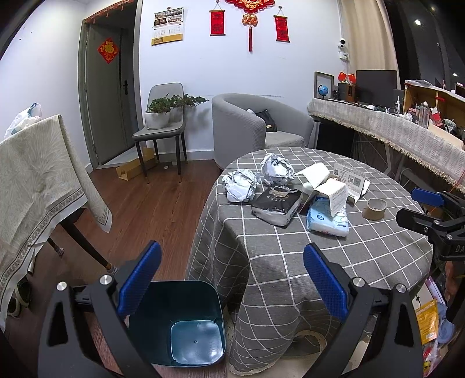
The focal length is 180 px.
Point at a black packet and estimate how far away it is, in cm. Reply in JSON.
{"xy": [276, 205], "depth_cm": 23.7}
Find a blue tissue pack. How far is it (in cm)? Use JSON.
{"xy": [328, 218], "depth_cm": 21.3}
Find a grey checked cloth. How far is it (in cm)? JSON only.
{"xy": [334, 247], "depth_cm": 19.0}
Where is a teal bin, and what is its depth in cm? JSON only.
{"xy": [185, 325], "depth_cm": 50.6}
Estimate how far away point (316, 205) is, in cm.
23.6
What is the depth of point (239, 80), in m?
1.462
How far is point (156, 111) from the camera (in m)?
1.201
